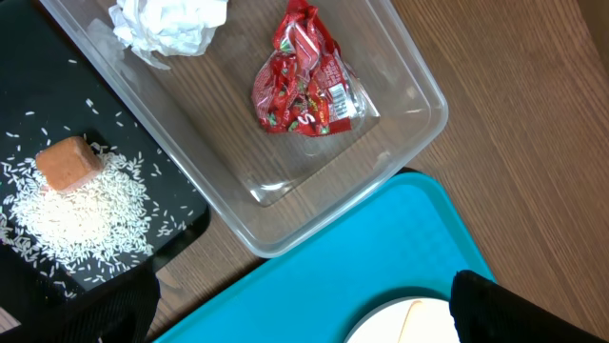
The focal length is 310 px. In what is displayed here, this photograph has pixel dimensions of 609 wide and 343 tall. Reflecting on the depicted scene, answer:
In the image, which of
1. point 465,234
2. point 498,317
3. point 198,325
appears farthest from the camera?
point 465,234

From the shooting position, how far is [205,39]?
24.4cm

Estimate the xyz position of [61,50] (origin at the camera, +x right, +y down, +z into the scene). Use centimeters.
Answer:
(-21.6, -10.7, 27.0)

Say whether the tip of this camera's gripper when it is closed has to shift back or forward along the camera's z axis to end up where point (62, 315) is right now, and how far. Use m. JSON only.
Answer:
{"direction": "back", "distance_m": 0.034}

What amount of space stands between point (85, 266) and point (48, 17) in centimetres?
22.8

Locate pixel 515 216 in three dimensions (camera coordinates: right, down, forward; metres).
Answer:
(0.257, 0.054, 0.375)

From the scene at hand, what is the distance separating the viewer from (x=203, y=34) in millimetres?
240

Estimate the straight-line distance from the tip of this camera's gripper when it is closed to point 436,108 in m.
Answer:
0.192

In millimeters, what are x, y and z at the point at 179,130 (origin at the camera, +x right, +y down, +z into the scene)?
(-105, -35, 257)

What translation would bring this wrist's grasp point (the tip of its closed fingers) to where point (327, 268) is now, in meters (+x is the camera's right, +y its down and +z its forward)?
(0.025, 0.071, 0.243)

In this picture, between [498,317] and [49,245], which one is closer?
[498,317]

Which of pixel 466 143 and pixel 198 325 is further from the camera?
pixel 466 143

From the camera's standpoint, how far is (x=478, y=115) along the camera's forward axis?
34.9 cm

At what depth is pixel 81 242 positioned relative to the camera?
0.962 feet

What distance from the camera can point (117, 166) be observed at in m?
0.290

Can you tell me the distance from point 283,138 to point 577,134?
360 mm

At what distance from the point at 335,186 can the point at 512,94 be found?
23.2 centimetres

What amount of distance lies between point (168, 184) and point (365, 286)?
238 millimetres

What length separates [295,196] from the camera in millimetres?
325

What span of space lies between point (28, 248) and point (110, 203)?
86 mm

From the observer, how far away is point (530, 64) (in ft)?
1.152

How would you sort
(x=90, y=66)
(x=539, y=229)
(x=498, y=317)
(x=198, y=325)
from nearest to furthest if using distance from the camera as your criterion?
(x=498, y=317)
(x=90, y=66)
(x=198, y=325)
(x=539, y=229)

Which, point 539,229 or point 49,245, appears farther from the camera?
point 539,229

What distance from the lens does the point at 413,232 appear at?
1.149 feet

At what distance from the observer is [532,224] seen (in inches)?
15.01

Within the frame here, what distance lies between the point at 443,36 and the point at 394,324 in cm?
32.3

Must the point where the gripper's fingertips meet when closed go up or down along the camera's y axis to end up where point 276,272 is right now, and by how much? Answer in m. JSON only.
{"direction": "down", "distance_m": 0.072}
